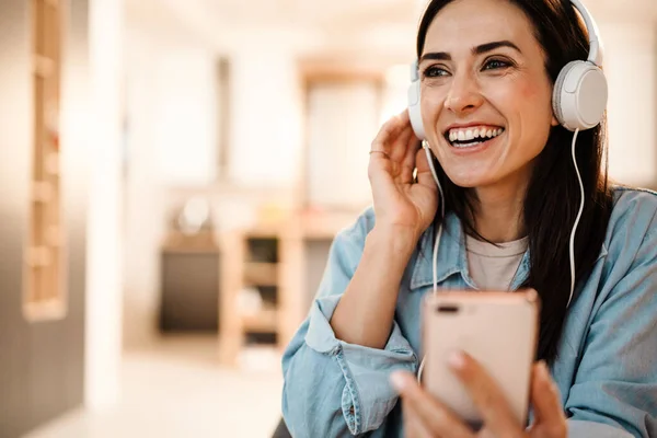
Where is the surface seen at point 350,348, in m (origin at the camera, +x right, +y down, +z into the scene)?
(0.03, 0.19, 0.96)

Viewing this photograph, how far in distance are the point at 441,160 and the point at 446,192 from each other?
0.35ft

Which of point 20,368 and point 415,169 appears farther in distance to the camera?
point 20,368

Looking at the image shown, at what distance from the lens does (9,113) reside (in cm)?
260

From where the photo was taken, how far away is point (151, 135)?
598 centimetres

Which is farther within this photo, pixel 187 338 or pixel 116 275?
pixel 187 338

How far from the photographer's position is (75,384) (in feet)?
10.7

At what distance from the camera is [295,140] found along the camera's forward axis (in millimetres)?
6328

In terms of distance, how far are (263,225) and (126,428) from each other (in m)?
2.03

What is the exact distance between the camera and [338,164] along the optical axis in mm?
6316

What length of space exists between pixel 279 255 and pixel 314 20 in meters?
2.36

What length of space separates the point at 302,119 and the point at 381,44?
111 cm

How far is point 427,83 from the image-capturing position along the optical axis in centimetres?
107

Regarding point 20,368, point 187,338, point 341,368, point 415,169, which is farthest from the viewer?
point 187,338

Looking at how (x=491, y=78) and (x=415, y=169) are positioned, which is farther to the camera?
(x=415, y=169)

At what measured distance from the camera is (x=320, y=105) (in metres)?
6.42

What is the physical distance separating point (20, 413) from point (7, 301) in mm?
508

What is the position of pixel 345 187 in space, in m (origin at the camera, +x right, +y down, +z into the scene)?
(0.17, -0.31, 6.34)

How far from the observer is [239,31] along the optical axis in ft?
20.3

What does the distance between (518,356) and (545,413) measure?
0.08 m

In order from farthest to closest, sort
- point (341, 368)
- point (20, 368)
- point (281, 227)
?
1. point (281, 227)
2. point (20, 368)
3. point (341, 368)

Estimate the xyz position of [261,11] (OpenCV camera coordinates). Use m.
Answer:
(-0.59, -1.81, 5.63)

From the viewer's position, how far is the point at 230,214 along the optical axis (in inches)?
244
